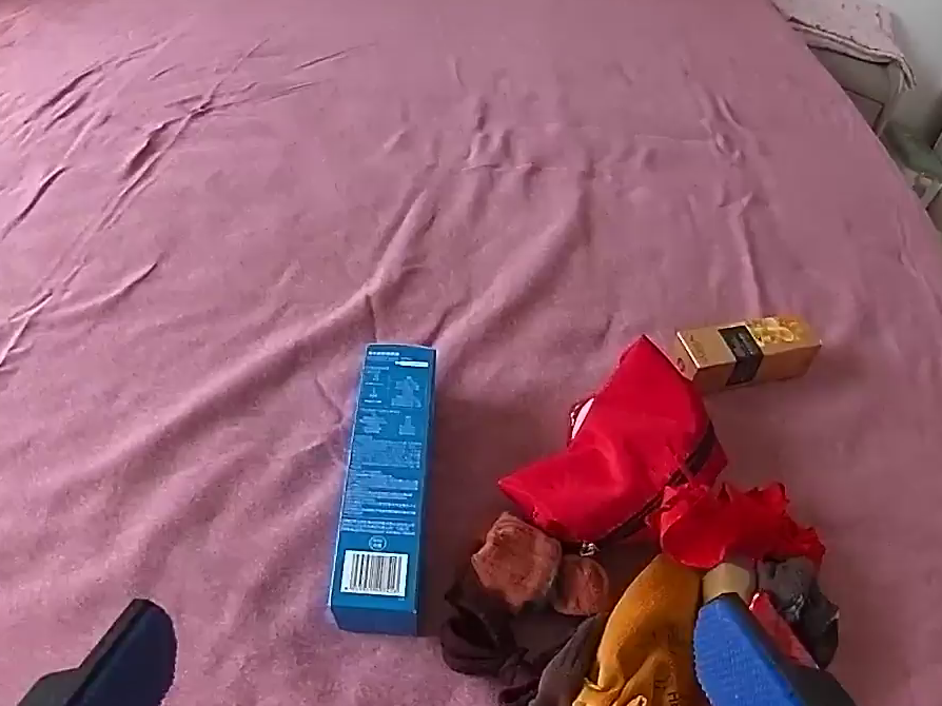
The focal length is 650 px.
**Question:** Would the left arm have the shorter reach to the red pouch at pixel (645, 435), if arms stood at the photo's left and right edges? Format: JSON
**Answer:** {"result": "no"}

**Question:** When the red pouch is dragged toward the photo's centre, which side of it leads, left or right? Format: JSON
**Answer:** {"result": "left"}

